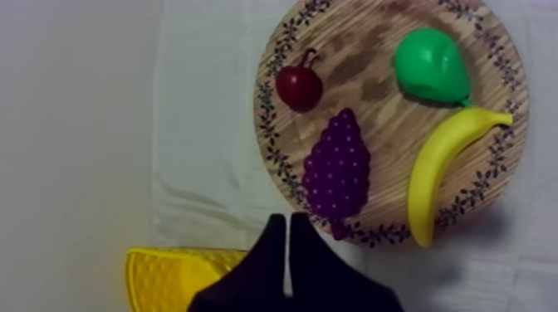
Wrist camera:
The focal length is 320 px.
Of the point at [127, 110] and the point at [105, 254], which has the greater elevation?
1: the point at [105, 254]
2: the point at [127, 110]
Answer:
1: the point at [105, 254]
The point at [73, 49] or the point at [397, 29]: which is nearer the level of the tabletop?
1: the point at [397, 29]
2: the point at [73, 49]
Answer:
1: the point at [397, 29]
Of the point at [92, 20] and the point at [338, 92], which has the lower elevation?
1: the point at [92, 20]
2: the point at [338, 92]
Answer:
2: the point at [338, 92]
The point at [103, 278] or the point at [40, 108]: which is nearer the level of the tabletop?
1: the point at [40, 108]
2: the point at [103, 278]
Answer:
2: the point at [103, 278]
